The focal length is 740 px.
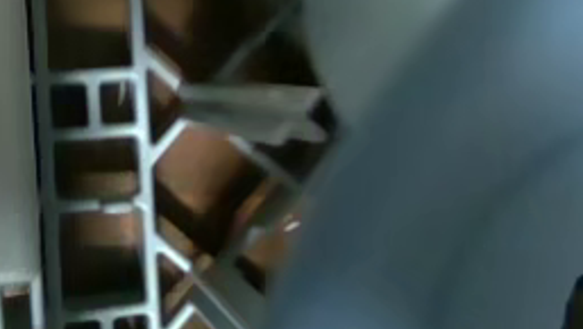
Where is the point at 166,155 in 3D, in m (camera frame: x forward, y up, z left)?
(0.222, 0.003, 0.038)

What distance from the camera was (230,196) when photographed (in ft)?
0.759

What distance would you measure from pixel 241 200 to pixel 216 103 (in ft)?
0.126

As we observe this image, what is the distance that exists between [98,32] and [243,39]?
4.4 centimetres

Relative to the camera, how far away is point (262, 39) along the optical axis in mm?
225

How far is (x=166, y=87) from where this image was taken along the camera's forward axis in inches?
8.55

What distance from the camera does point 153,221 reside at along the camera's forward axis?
8.56 inches

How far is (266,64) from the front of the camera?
8.92 inches

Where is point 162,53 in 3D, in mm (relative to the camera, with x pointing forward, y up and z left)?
(215, 33, 39)

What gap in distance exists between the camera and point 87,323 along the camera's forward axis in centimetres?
21.4

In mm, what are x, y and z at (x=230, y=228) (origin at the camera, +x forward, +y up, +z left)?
(231, -19, 20)

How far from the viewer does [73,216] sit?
0.704ft

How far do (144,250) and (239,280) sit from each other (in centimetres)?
2.9

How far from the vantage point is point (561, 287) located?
12.8 cm

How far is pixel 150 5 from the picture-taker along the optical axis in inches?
8.42
